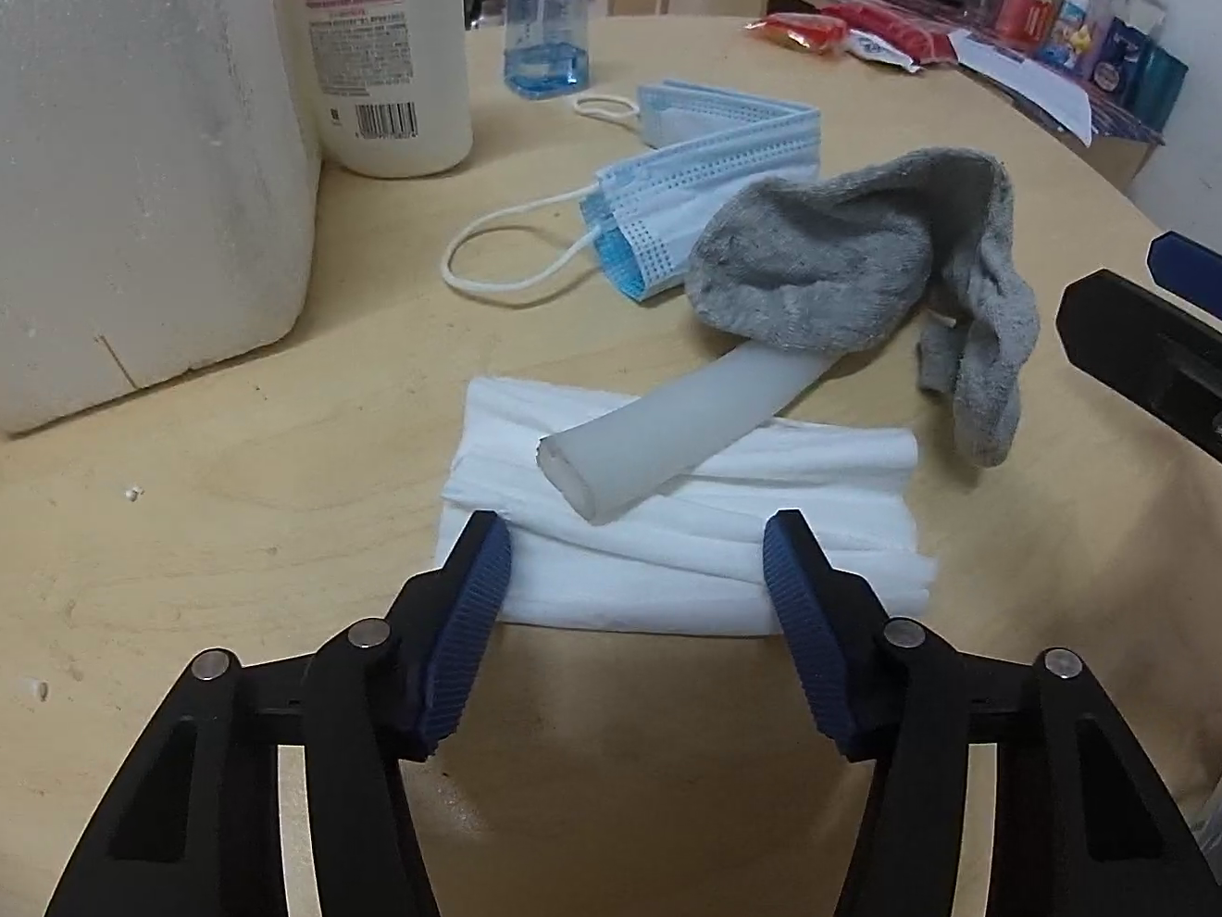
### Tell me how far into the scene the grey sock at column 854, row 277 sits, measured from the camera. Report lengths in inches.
Depth: 5.9 in.

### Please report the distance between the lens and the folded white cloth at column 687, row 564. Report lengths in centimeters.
It's 11.5 cm away.

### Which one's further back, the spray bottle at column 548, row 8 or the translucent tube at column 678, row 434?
I'd go with the spray bottle.

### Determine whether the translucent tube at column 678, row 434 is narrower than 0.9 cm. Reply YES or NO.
NO

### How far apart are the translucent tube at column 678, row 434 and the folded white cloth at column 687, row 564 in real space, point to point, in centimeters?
Around 2.9 cm.

